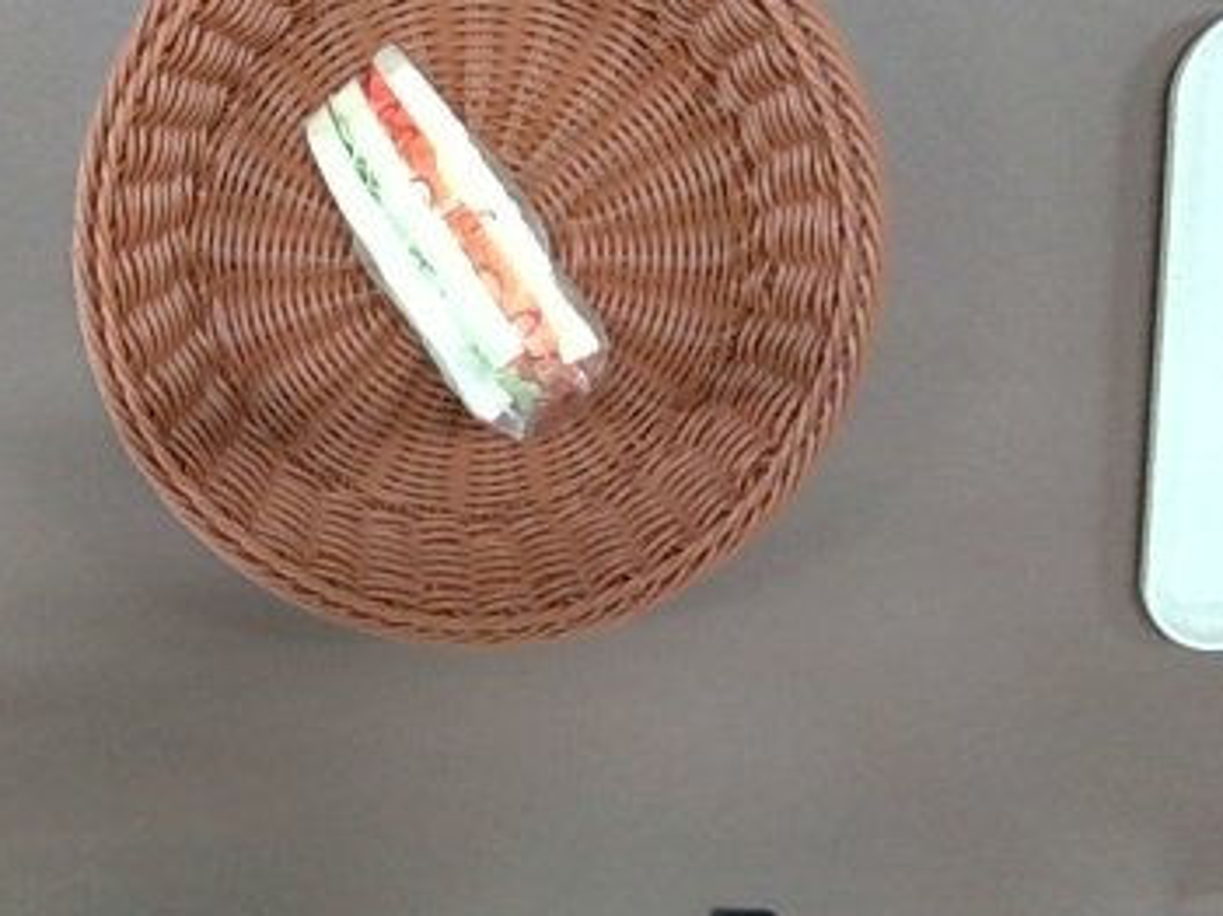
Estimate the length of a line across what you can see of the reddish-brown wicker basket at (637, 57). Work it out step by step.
Actual size: about 28.9 cm
Edges: (78, 235), (882, 235)
Apparent size = 882 - 78 = 804 px
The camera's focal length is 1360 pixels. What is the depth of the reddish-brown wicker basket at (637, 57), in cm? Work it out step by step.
Depth = focal length * actual size / apparent size = 1360 * 28.9 / 804 = 48.9 cm
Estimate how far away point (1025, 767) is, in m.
0.609
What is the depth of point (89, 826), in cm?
61.5
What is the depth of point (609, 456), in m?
0.554
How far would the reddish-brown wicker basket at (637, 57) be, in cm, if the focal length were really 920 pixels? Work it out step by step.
Depth = focal length * actual size / apparent size = 920 * 28.9 / 804 = 33.1 cm
